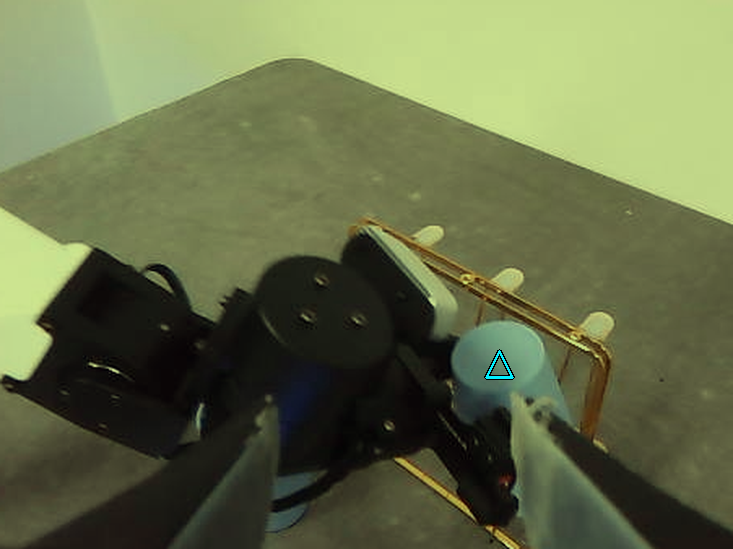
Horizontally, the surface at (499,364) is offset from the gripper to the right.
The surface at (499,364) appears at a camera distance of 33.7 cm.
